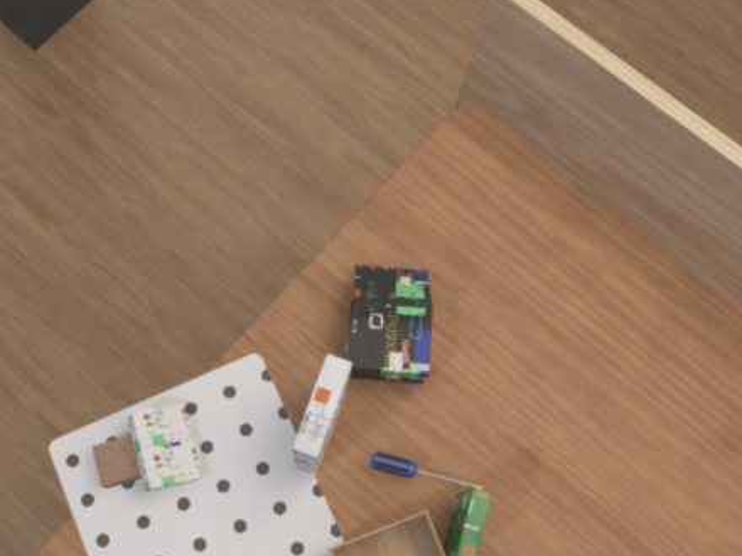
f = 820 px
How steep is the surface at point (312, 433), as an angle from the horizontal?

1 degree

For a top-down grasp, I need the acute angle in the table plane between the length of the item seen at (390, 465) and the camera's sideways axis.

14 degrees

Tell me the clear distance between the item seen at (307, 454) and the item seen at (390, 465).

0.057 m

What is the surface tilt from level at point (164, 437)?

34 degrees

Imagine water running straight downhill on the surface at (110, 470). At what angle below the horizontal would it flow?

0 degrees

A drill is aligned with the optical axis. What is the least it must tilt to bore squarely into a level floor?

19 degrees

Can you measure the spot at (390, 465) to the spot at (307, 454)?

0.199 m

